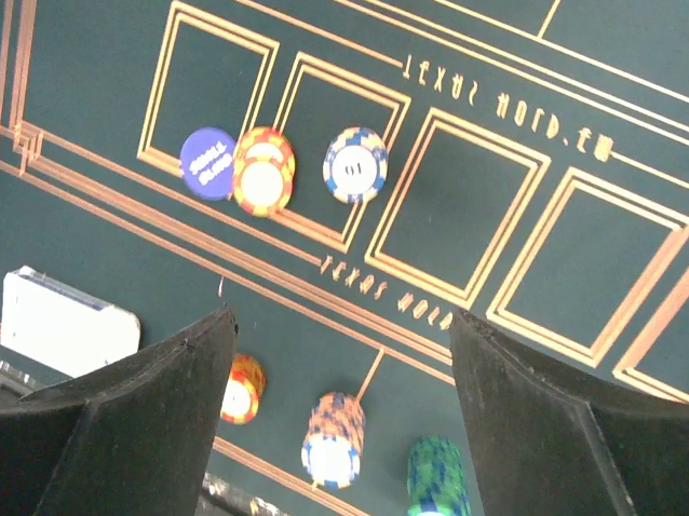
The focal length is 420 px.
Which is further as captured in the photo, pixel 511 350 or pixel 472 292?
pixel 472 292

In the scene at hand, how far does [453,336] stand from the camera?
0.143 metres

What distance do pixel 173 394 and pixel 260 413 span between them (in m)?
0.273

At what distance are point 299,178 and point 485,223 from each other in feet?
0.416

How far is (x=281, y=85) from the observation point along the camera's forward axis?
0.277 metres

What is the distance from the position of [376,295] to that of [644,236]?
6.71 inches

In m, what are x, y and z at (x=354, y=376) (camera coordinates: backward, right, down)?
(-0.321, 0.008, 0.090)

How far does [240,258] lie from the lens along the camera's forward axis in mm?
316

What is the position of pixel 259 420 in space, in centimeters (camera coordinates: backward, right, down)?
(-35.1, -7.1, 13.6)

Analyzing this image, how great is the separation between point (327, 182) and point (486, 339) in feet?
0.586

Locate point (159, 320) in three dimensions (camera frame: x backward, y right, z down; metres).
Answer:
(-0.346, -0.152, 0.051)

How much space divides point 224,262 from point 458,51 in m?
0.214

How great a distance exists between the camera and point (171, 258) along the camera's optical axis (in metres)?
0.328

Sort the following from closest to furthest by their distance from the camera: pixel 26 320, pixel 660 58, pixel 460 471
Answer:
pixel 660 58
pixel 460 471
pixel 26 320

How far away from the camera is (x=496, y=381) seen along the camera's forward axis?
0.102 meters

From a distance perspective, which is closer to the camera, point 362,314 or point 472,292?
point 472,292

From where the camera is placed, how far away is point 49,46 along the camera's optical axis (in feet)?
0.999

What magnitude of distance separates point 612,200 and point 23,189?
43.3cm

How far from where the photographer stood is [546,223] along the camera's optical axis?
0.866 ft

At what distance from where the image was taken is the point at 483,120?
0.257 metres

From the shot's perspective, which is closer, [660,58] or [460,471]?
[660,58]

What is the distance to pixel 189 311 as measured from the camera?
33.7cm

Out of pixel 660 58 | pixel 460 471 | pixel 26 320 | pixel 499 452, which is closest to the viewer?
pixel 499 452
